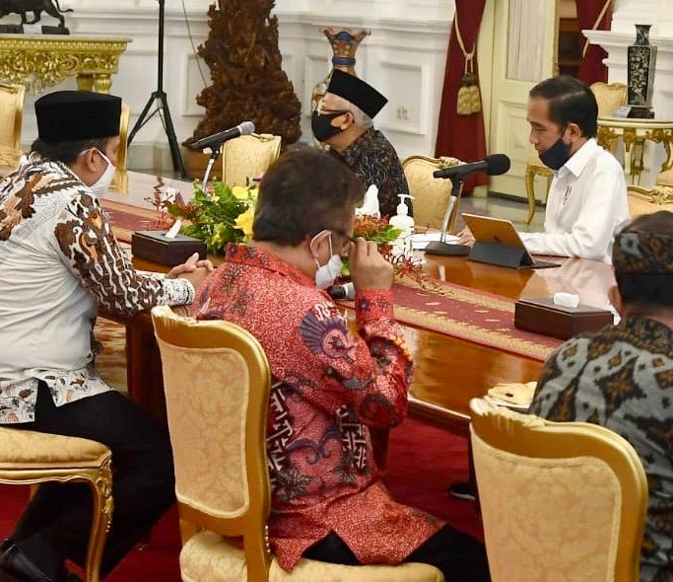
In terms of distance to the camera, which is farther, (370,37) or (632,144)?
(370,37)

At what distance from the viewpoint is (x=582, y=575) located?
431 centimetres

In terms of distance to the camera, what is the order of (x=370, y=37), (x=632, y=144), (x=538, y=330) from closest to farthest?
(x=538, y=330) < (x=632, y=144) < (x=370, y=37)

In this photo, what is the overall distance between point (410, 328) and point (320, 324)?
5.98 ft

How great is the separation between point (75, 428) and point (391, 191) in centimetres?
354

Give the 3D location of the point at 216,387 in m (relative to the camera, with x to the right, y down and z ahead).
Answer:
(-0.21, 0.17, 5.40)

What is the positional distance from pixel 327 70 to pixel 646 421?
20101 millimetres

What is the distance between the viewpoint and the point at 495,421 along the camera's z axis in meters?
4.40

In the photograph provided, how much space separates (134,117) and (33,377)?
57.7 feet

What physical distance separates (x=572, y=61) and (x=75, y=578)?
14349 millimetres

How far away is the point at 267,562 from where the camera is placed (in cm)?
541

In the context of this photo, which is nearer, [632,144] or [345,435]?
[345,435]

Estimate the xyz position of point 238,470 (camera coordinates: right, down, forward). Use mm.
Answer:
(-174, 320, 5414)

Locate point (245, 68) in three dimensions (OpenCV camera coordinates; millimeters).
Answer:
(-685, -1679, 22863)

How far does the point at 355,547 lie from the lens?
17.9 ft

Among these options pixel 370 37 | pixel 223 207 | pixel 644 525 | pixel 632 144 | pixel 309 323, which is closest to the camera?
pixel 644 525

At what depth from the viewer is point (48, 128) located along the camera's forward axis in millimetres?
7300

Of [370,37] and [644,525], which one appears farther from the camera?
[370,37]

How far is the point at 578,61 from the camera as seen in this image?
2124 centimetres

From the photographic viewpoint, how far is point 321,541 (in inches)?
216

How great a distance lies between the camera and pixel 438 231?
33.4 feet

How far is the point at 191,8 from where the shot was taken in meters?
24.4

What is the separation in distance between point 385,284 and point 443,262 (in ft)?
10.4
